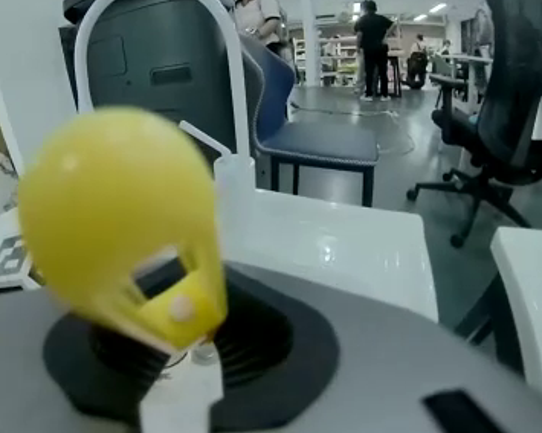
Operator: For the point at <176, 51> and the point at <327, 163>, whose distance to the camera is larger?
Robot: the point at <327, 163>
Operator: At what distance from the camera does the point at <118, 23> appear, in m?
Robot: 0.400 m
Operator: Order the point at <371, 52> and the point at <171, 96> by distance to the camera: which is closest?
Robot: the point at <171, 96>
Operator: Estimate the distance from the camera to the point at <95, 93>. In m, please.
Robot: 0.541 m
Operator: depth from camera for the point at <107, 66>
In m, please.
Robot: 0.480 m
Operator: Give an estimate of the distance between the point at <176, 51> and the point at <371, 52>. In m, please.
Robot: 3.918 m
